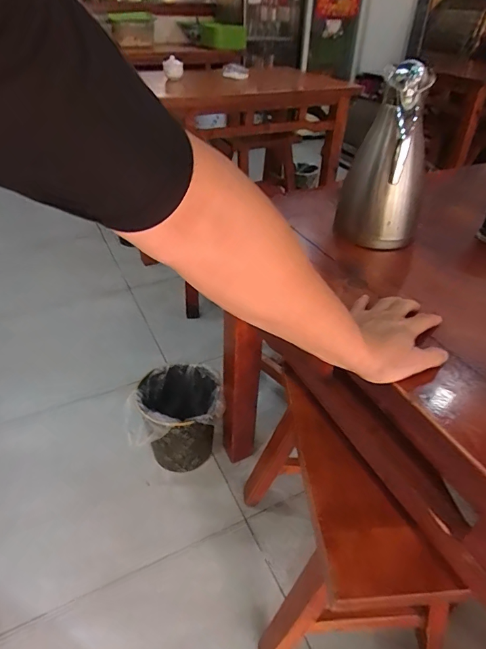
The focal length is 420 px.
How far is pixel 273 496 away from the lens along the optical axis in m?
1.12

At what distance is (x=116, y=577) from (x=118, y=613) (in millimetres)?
77

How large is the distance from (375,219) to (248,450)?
2.501ft

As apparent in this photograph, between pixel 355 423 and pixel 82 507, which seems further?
pixel 82 507

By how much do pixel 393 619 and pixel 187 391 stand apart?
70.0 centimetres

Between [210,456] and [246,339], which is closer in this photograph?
[246,339]

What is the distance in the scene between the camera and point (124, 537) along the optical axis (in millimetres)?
1063

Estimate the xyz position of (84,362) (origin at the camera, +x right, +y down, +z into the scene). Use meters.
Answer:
(-0.640, 0.154, 1.698)

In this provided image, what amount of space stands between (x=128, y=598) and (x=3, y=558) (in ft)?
1.07

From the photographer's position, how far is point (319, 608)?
0.72 m

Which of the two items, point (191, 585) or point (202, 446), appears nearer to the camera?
point (191, 585)

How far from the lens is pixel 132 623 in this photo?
3.008ft

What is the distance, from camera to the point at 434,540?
1.648ft

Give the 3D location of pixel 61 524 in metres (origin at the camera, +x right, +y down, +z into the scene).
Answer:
(-0.467, 0.514, 1.086)

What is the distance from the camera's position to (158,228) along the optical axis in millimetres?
297

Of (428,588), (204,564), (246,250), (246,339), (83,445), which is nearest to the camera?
(246,250)

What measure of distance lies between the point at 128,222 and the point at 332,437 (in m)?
0.62

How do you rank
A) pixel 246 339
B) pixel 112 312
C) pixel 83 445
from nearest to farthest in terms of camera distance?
pixel 246 339 → pixel 83 445 → pixel 112 312

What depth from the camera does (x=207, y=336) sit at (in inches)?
65.09

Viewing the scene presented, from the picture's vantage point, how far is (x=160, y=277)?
6.417 feet

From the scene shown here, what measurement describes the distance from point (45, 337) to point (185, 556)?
1.19 metres

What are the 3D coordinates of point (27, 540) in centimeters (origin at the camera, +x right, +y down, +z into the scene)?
(-53.6, 53.8, 104.7)

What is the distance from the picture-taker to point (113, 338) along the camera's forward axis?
69.33 inches
